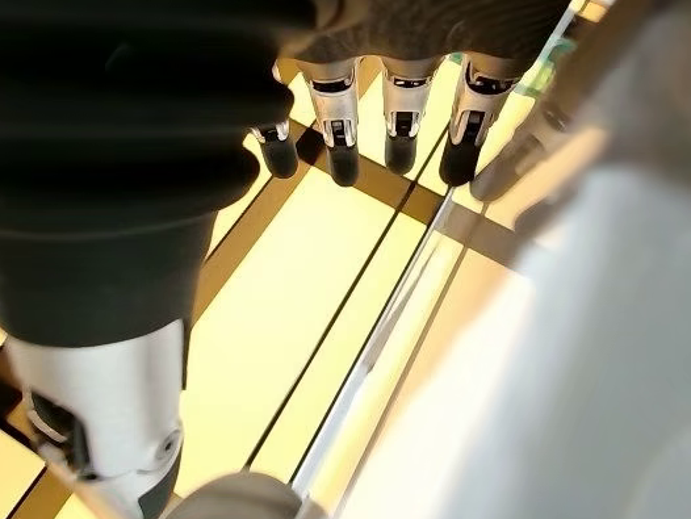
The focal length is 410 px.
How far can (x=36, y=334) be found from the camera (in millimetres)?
66

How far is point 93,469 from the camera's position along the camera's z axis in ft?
0.278

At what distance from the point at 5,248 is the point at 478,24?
0.282 feet

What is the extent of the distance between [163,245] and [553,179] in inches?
6.05

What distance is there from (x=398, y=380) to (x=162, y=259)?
10.5 cm

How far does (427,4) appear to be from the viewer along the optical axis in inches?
2.94

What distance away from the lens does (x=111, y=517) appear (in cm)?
9.6

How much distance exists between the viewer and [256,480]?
13.6 centimetres

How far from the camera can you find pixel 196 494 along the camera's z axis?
13.1 cm

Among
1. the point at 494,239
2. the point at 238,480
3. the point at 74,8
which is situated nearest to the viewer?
the point at 74,8

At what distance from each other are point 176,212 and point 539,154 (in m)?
0.152

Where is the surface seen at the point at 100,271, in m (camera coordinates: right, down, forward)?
(-0.036, 0.002, 0.062)

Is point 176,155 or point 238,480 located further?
point 238,480

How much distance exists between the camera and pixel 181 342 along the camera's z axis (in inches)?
3.14

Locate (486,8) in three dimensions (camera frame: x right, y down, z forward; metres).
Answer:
(0.025, -0.045, 0.077)

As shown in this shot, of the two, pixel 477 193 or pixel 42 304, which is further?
pixel 477 193

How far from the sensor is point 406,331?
6.10 inches

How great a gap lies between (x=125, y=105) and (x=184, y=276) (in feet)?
0.094

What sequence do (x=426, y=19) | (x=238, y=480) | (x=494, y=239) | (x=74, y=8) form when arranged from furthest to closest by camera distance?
(x=494, y=239) → (x=238, y=480) → (x=426, y=19) → (x=74, y=8)

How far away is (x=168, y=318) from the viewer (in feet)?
0.241

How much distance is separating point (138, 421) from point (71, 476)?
0.061 ft

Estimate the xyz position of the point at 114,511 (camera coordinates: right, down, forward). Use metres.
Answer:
(-0.054, 0.059, 0.095)

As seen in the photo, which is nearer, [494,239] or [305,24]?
[305,24]
